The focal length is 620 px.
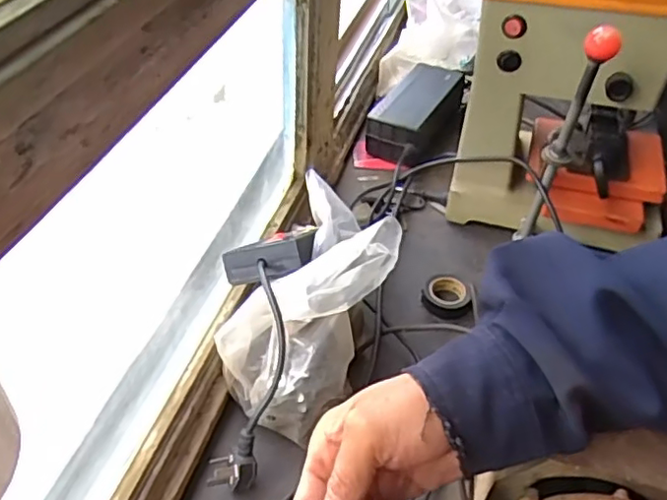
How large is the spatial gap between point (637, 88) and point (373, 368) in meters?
0.33

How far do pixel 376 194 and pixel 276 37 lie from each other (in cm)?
21.1

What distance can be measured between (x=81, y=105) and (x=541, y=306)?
23.9 cm

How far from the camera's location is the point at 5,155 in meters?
0.22

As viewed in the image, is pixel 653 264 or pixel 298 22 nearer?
pixel 653 264

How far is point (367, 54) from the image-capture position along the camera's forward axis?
79.1 cm

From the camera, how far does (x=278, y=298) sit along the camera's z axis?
459mm

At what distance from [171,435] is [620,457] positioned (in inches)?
11.65

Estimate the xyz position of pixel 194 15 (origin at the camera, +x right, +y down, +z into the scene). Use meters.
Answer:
(-0.072, -0.121, 0.323)

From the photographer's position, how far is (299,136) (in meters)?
0.61

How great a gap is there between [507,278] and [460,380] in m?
0.06

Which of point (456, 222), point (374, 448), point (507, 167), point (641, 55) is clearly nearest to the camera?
point (374, 448)

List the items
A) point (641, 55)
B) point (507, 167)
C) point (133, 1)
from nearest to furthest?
point (133, 1), point (641, 55), point (507, 167)

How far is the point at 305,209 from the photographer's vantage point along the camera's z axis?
643mm

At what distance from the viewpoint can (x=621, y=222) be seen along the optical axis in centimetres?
59.1

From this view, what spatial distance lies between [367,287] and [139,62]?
0.22 metres

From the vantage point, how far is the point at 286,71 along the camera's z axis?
553 millimetres

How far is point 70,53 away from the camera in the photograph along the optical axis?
23.5 cm

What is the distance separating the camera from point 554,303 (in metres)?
0.32

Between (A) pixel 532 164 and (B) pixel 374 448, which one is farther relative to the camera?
(A) pixel 532 164

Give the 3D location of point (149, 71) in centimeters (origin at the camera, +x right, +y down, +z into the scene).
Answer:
(-8.8, -8.5, 29.9)

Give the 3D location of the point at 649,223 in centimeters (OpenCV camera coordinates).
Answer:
(30.7, -2.5, 59.8)

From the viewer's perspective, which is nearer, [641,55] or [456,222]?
[641,55]
